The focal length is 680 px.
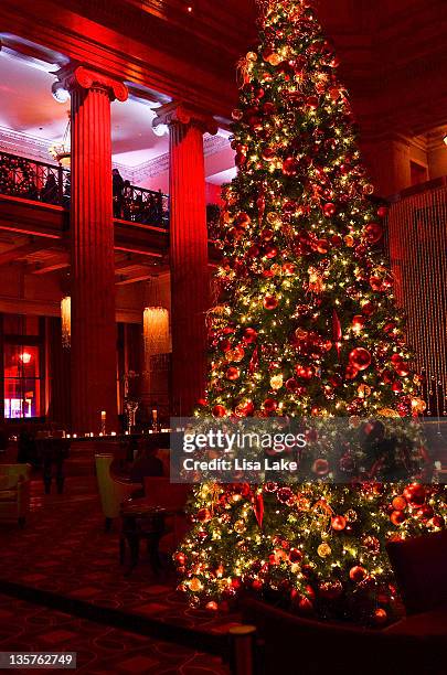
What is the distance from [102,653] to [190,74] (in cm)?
1148

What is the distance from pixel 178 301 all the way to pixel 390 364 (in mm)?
8750

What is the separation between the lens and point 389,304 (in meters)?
4.25

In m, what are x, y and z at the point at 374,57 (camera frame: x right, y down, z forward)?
(3.31, -6.12, 14.88)

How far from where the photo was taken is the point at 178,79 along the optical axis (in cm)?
1270

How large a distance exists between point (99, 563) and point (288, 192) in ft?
10.9

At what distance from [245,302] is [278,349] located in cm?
36

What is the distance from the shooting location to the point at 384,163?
15289 mm

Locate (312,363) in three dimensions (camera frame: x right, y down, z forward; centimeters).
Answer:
(52, 15, 397)

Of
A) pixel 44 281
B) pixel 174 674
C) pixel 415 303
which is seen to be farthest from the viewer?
pixel 44 281

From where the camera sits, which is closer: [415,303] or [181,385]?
[415,303]

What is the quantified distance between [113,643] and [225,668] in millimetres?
724

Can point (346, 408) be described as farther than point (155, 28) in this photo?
No

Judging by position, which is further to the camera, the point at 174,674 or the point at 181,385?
the point at 181,385

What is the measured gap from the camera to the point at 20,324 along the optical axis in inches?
640

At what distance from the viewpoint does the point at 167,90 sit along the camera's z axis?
12570 mm

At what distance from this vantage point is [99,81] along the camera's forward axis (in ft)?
37.0

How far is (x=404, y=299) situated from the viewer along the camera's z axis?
1062 cm

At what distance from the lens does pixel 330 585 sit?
3.69m

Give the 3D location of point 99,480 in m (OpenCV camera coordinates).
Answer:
(-1.28, 1.48, 7.03)

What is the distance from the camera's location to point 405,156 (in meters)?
15.7

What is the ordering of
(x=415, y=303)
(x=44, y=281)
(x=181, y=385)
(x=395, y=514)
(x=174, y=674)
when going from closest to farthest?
(x=174, y=674), (x=395, y=514), (x=415, y=303), (x=181, y=385), (x=44, y=281)

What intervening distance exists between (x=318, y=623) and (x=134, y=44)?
12001mm
